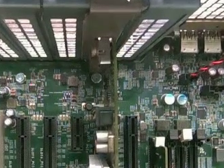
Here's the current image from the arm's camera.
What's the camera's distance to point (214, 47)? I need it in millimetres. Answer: 210
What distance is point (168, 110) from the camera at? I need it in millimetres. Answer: 217
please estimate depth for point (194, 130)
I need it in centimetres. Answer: 21.8
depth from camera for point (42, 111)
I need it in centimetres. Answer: 20.3
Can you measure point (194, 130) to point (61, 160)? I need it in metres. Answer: 0.107
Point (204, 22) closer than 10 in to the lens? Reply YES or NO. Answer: YES.
